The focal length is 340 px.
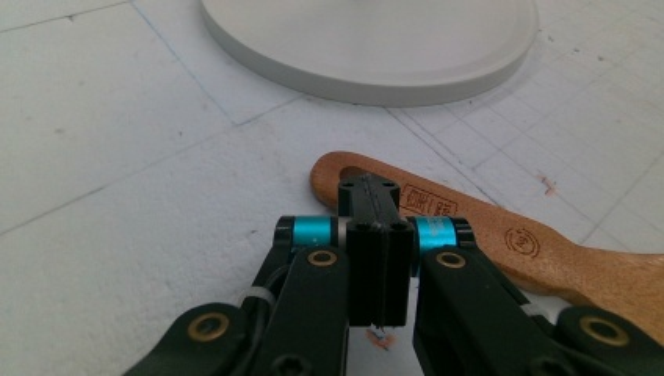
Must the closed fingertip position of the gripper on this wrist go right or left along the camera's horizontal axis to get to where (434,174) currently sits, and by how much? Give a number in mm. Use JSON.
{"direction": "right", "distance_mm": 33}

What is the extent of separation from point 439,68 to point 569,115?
7.1 centimetres

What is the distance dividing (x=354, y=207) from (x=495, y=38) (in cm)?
16.5

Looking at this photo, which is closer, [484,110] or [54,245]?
[54,245]

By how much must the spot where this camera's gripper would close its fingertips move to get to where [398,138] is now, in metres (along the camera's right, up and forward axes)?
(0.020, 0.029, 0.037)

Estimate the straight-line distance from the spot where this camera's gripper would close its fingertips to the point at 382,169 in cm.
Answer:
1.7

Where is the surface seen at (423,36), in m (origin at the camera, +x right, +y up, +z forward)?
(0.049, 0.081, 0.181)

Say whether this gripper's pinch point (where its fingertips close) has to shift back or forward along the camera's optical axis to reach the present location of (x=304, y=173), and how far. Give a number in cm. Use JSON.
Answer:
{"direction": "forward", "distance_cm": 2.2}

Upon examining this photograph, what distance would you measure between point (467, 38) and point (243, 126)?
0.424 ft

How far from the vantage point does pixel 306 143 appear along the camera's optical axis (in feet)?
0.476

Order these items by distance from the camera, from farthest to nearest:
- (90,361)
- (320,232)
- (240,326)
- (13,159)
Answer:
(13,159), (90,361), (320,232), (240,326)

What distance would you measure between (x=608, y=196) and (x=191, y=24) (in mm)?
221

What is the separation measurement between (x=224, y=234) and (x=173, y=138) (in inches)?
2.04

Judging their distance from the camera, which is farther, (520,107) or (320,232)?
(520,107)

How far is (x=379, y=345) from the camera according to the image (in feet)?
0.332

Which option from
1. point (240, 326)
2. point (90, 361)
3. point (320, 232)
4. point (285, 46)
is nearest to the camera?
point (240, 326)

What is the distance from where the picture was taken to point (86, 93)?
15.3cm

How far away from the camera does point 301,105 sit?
158 millimetres

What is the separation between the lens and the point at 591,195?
0.141 m

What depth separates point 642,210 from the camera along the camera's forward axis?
0.138m

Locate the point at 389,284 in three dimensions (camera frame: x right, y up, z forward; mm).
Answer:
(11, -19, 68)

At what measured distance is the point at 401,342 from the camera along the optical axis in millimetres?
102

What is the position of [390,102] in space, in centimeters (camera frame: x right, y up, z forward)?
(2.8, 4.0, 16.0)

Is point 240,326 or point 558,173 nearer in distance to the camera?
point 240,326

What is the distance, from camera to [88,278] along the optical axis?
0.348 ft

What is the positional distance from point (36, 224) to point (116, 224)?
0.026 meters

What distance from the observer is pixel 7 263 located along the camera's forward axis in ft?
0.350
